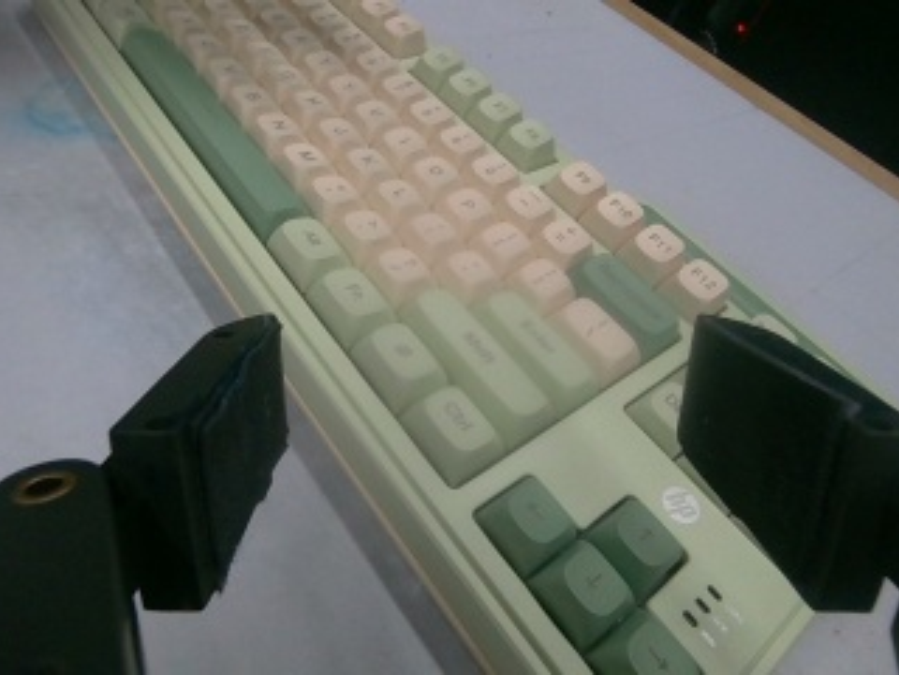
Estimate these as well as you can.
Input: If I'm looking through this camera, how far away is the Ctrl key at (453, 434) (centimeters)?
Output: Close to 14.9 cm.
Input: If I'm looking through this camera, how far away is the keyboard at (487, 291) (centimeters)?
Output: Close to 18.5 cm.
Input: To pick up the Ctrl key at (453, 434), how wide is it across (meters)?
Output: I'd estimate 0.017 m.
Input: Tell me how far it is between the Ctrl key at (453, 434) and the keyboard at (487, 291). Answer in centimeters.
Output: About 5.3 cm.
